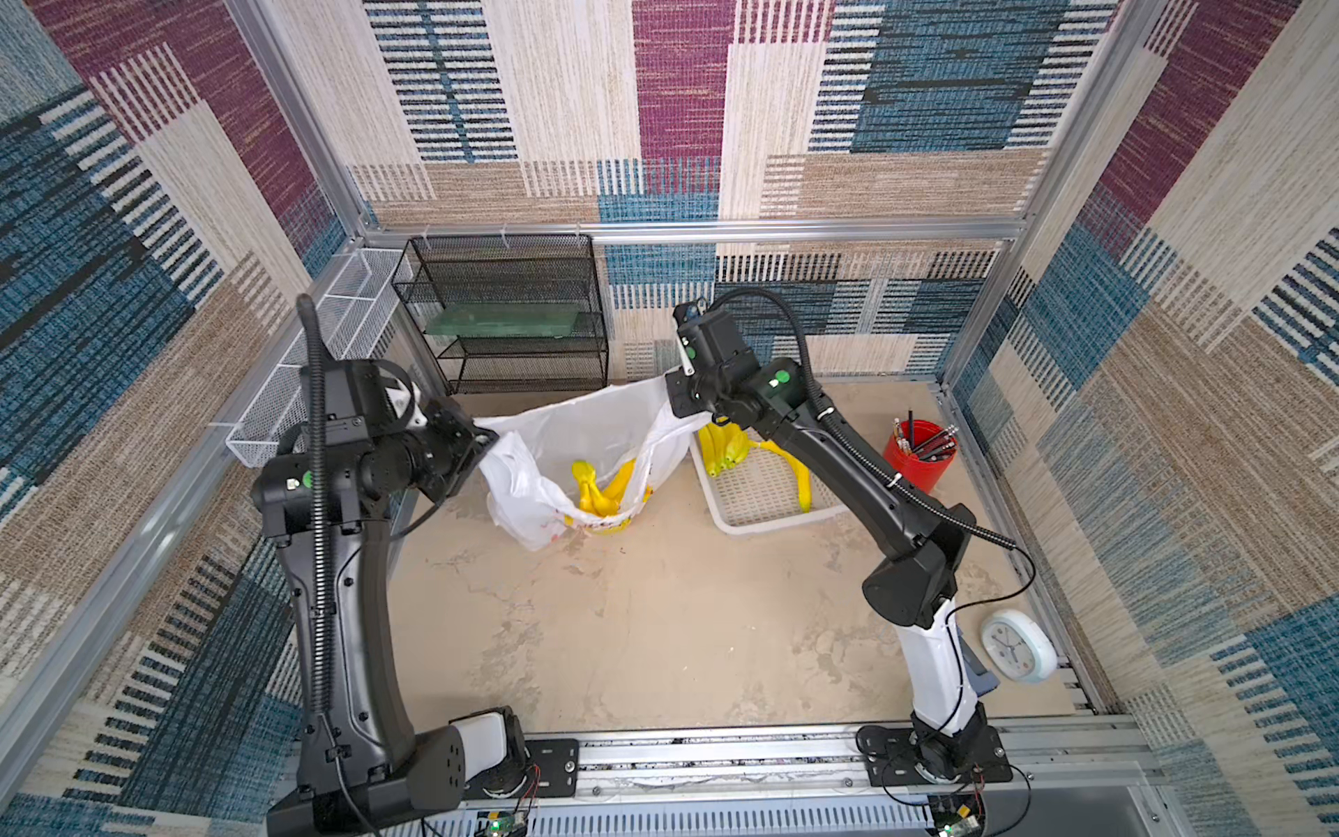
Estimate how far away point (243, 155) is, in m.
0.706
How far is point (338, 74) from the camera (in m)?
0.772
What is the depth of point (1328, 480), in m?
0.540
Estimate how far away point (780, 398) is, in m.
0.555
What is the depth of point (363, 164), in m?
0.870
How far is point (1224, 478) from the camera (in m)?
0.641
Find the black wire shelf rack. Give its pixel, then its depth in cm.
(530, 306), 110.1 cm
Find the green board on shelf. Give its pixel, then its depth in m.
(453, 319), 1.005 m
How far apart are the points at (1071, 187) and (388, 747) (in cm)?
118.3
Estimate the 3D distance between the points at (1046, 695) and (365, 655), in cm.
92.8
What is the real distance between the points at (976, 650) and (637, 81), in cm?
102.0
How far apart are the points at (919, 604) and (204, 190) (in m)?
0.974
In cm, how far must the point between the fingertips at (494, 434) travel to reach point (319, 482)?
27.0
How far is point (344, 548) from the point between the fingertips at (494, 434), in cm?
28.4
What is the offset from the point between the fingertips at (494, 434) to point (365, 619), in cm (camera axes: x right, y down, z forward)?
-0.3, 13.5, -26.7
